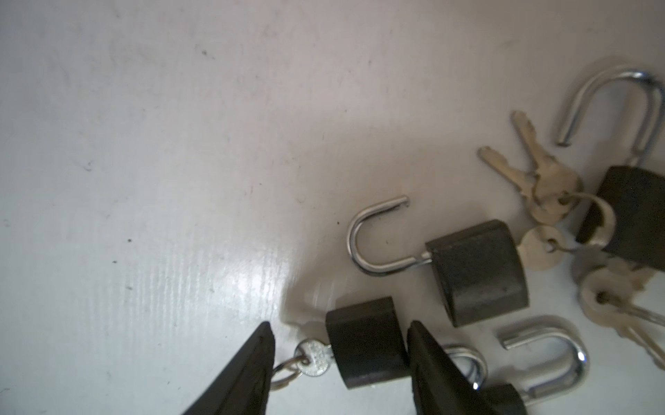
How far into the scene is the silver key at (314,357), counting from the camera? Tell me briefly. The camera sees the silver key at (314,357) at a depth of 0.11m.
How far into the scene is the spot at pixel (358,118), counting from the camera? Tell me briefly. The camera sees the spot at pixel (358,118) at a depth of 0.09m.
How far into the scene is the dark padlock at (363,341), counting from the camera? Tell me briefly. The camera sees the dark padlock at (363,341) at a depth of 0.09m.
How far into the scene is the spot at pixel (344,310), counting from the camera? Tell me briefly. The camera sees the spot at pixel (344,310) at a depth of 0.10m.
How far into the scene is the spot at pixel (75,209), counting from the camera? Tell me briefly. The camera sees the spot at pixel (75,209) at a depth of 0.10m.
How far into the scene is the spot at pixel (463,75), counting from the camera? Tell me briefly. The camera sees the spot at pixel (463,75) at a depth of 0.09m.
